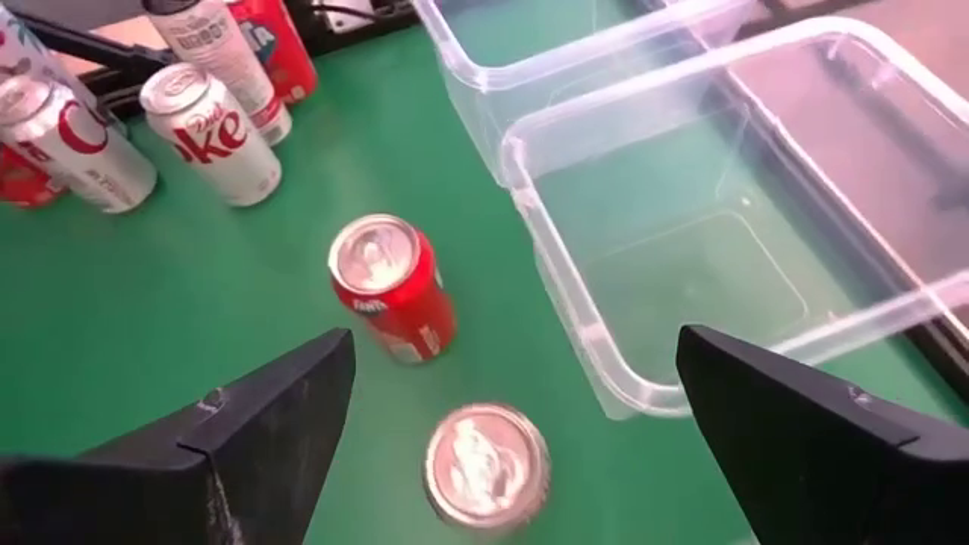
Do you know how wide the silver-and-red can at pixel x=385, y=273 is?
5.8 centimeters
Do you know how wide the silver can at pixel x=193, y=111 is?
6.4 centimeters
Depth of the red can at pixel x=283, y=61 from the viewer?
48.5 centimeters
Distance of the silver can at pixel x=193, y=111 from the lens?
37.7 centimeters
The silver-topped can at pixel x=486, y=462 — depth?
23.5 centimeters
